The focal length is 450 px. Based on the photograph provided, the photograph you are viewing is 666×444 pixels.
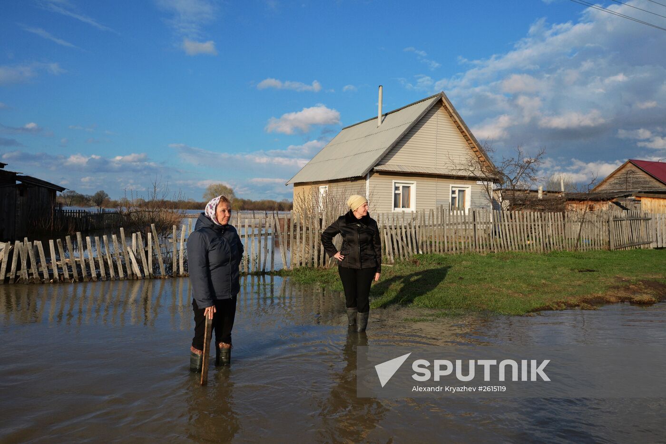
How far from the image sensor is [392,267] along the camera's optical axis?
37.6ft

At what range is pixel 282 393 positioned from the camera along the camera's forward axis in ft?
13.7

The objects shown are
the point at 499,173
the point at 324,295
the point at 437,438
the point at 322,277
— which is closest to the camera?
the point at 437,438

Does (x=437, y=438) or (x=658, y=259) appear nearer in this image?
(x=437, y=438)

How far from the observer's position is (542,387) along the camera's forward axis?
437 cm

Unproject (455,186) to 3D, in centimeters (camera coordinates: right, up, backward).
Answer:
(595, 172, -2164)

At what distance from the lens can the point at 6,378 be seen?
439 centimetres

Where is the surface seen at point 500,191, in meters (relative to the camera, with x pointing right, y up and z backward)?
(7.97, 1.44, -21.19)

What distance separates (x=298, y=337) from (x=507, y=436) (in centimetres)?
317

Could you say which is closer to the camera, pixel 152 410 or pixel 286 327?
pixel 152 410

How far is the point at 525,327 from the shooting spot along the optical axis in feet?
21.1

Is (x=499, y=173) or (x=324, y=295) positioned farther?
(x=499, y=173)

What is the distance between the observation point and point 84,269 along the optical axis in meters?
9.78

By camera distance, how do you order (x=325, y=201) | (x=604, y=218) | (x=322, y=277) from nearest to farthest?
(x=322, y=277)
(x=325, y=201)
(x=604, y=218)

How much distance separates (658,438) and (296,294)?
651 centimetres

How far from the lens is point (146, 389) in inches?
165

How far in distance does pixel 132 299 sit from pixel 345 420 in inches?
234

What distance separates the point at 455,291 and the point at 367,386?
15.5 feet

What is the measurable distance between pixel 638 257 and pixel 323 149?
18707 mm

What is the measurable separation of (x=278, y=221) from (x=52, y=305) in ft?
17.2

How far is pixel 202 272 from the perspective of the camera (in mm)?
4359

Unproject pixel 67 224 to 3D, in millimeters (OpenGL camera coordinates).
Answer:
(-16595, -134, -27828)

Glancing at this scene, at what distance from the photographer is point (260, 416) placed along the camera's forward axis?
3725 millimetres
